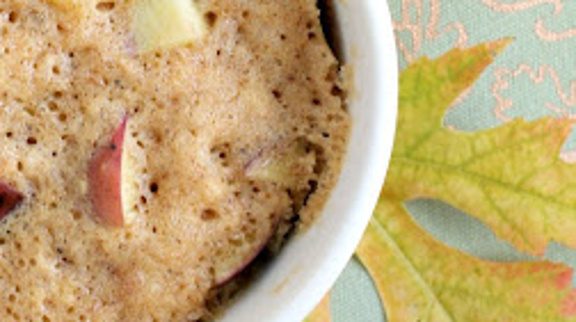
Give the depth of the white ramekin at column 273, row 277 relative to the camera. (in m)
0.347 m
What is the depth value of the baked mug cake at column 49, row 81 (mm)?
344 mm
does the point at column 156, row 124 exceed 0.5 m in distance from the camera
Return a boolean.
false
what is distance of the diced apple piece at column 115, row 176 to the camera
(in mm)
340 mm
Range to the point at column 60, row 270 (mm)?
346 mm
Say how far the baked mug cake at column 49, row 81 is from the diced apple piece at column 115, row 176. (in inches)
0.8 in
